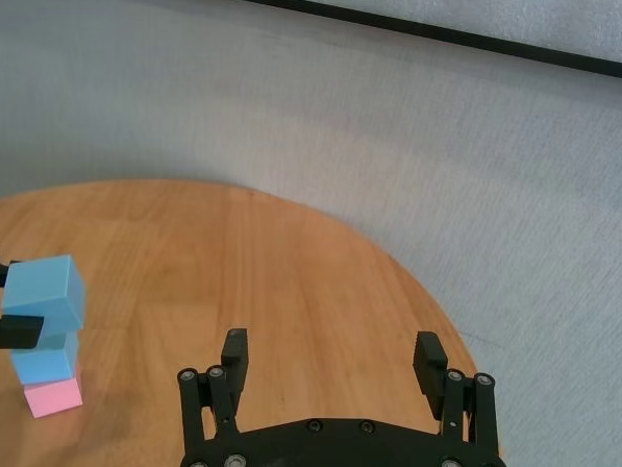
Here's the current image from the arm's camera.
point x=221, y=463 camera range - 99 millimeters
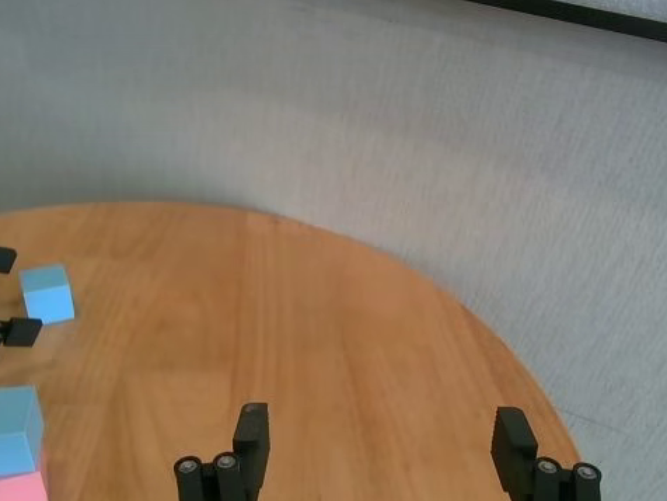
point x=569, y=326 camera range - 514 millimeters
